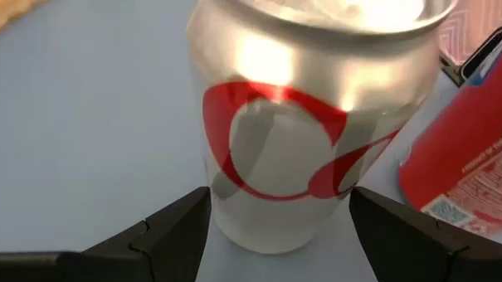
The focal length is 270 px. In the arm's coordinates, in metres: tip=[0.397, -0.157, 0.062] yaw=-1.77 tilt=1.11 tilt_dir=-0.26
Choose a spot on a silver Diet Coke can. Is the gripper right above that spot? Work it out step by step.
Silver Diet Coke can: pixel (303, 124)
Spot straight below the gripper: (280, 198)
Gap right in the picture ≈ -0.004 m
Gap up in the picture ≈ -0.011 m (as if seen from straight overhead; perspective puts the point's pixel above the landing spot)
Picture right, in the arm's axes = (cos(yaw), sin(yaw)) = (cos(-1.77), sin(-1.77)) = (-0.198, -0.980)
Picture up, in the arm's axes = (-sin(yaw), cos(yaw)) = (0.980, -0.198)
Move = gap right × picture right + gap up × picture up = -0.004 × (-0.198, -0.980) + (-0.011) × (0.980, -0.198) = (-0.010, 0.006) m
Target = tip + move = (0.397, -0.157) + (-0.010, 0.006) = (0.387, -0.151) m
Length of the move = √((-0.010)² + 0.006²) = 0.012 m
Lined up (within 0.02 m)? 0.012 < 0.02, so yes
